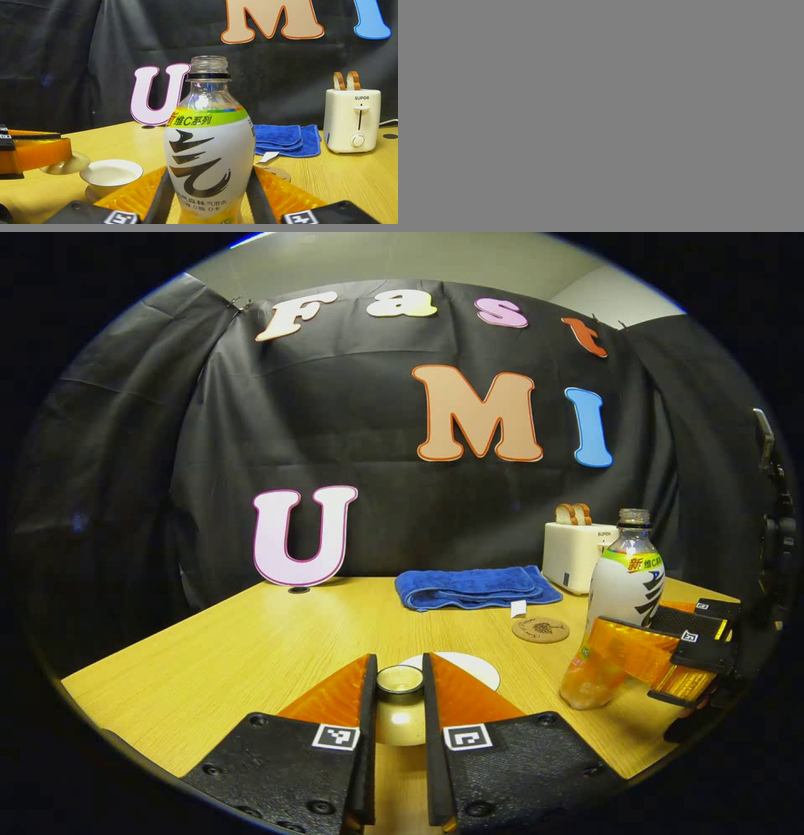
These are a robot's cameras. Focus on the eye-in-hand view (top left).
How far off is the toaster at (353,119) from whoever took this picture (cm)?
approximately 30.6 centimetres
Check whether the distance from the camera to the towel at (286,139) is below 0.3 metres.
no
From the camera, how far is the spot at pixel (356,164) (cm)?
approximately 27.8 centimetres
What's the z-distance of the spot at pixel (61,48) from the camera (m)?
approximately 0.781 metres
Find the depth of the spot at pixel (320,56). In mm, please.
approximately 498 millimetres
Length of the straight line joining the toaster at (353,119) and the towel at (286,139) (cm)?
approximately 19.3 centimetres
